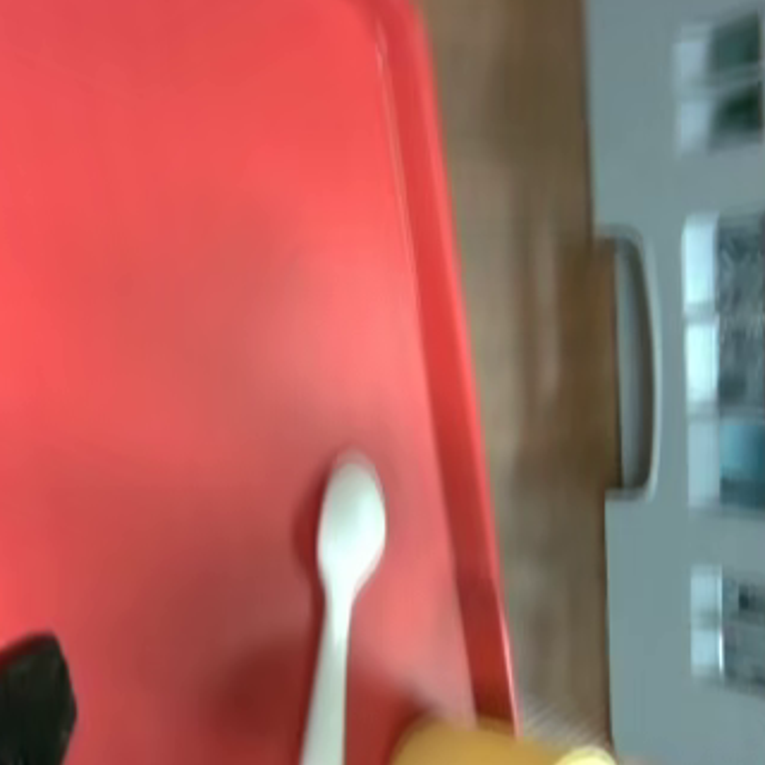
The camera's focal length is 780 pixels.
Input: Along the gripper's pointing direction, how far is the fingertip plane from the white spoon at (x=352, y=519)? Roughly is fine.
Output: 7 inches
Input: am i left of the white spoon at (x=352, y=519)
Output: No
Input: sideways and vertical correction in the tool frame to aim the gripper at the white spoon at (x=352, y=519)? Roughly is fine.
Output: 2 inches left / 4 inches down
